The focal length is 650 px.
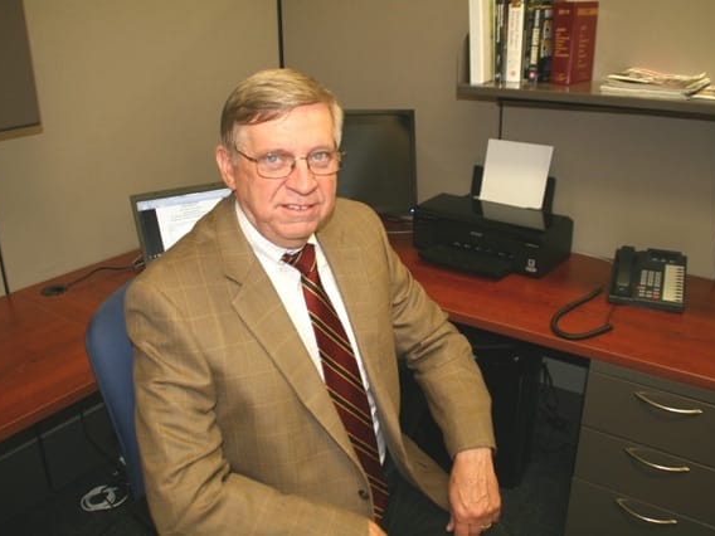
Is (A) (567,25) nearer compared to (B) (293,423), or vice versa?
(B) (293,423)

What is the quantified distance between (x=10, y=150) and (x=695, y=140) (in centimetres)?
194

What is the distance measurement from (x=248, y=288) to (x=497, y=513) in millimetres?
663

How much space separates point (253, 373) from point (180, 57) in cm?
148

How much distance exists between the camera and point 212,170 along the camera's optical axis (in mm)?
2437

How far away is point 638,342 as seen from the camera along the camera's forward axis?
62.2 inches

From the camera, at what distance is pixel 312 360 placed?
1194 mm

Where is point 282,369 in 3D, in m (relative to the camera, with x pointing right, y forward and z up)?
(-0.13, 1.13, -0.17)

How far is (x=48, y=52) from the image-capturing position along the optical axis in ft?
6.03

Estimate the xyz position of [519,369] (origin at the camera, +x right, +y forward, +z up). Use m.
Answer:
(0.48, 1.95, -0.30)

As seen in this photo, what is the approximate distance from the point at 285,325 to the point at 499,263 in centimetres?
100

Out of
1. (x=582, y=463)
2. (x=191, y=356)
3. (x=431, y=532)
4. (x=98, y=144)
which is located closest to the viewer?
(x=191, y=356)

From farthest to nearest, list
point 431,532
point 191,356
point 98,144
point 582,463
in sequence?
1. point 98,144
2. point 582,463
3. point 431,532
4. point 191,356

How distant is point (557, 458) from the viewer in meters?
2.32

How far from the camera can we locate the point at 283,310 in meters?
1.17

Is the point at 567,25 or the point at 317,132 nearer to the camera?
the point at 317,132

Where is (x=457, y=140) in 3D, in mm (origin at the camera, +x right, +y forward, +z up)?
(354, 2322, 452)

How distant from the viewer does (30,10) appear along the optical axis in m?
1.77

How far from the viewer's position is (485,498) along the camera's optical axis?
127cm

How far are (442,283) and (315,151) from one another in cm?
90

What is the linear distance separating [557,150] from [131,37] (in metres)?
1.40

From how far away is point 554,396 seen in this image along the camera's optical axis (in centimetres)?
246
